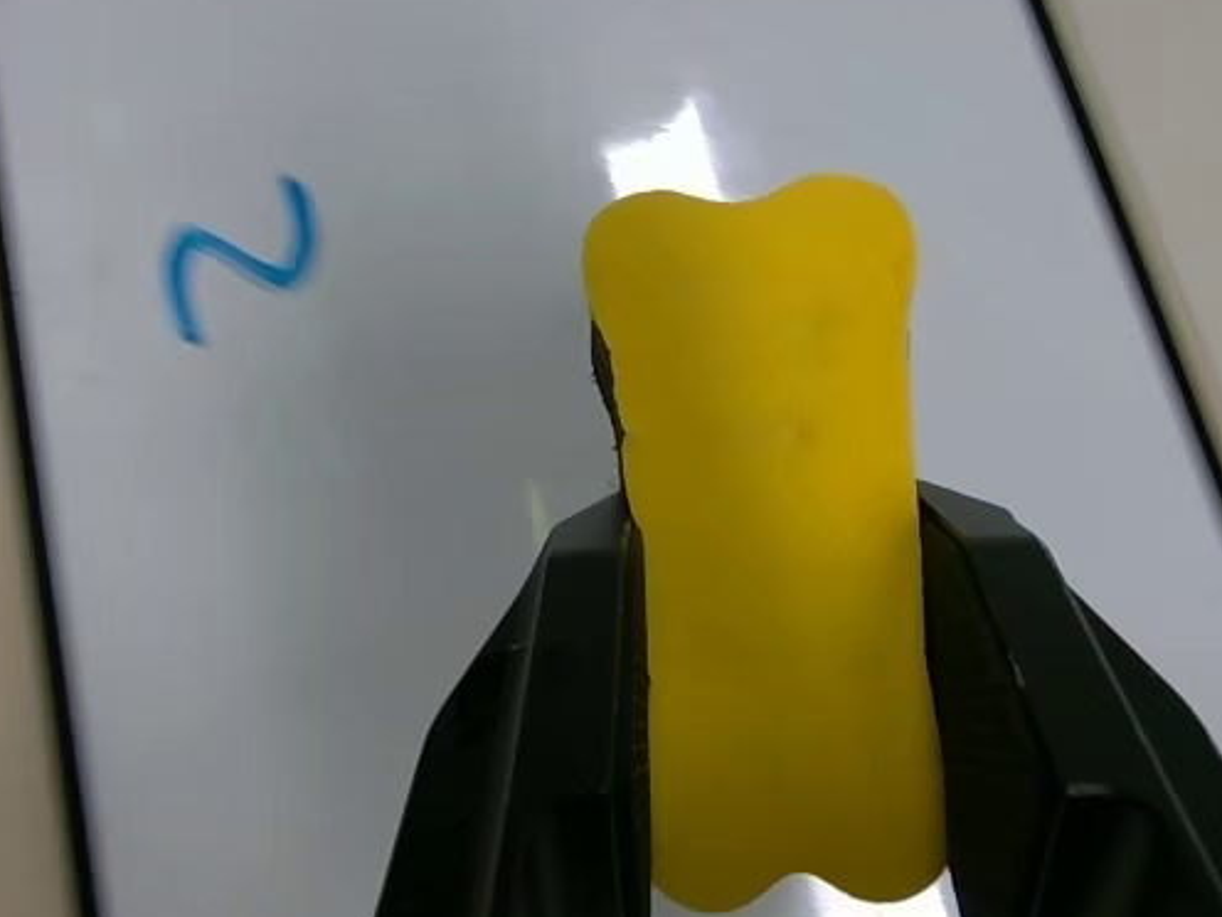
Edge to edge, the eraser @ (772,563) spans 0.024 meters.
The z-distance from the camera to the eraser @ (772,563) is 0.084 meters.
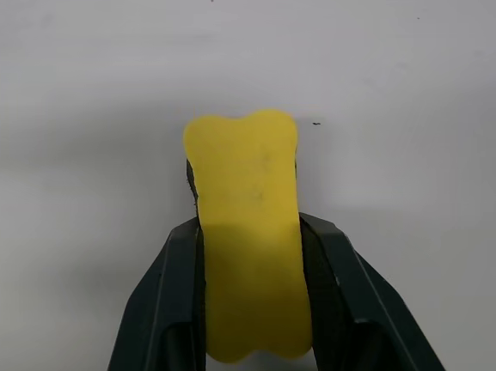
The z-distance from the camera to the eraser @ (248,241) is 0.084 meters.
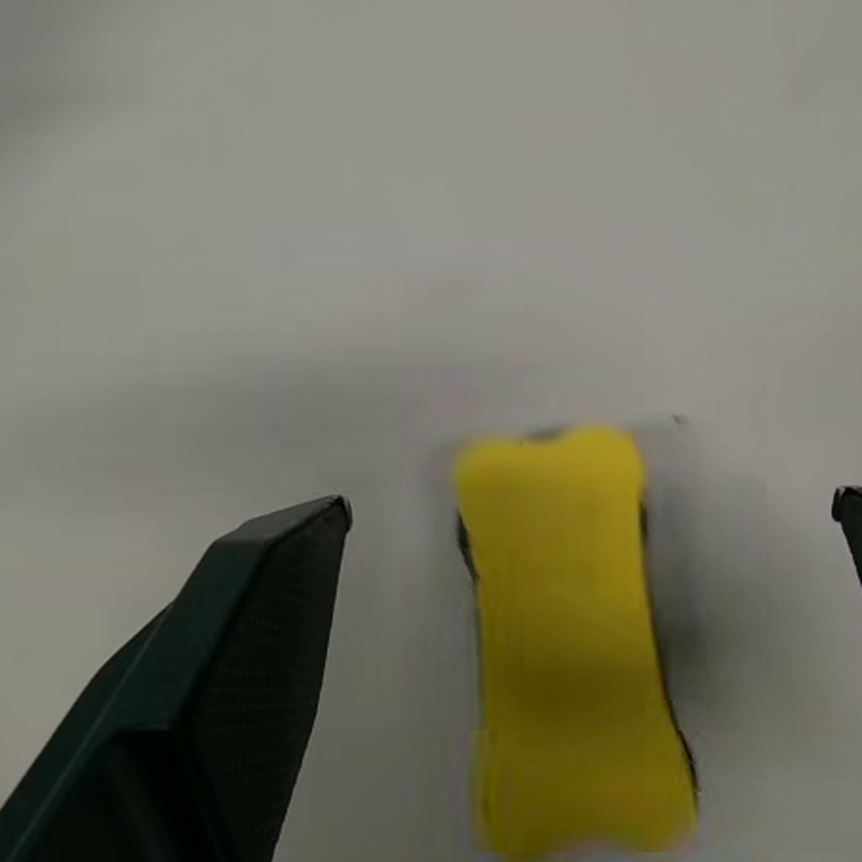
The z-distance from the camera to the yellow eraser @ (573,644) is 0.120 meters.
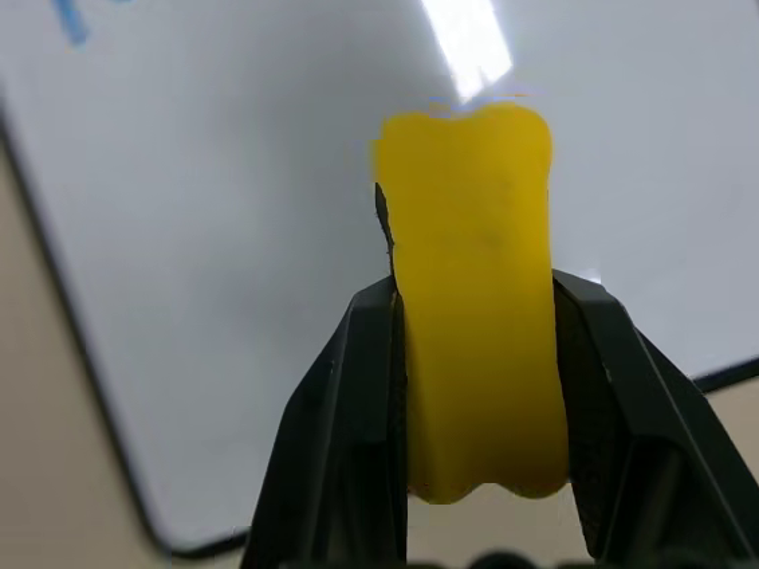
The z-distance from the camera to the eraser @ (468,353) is 0.079 meters.
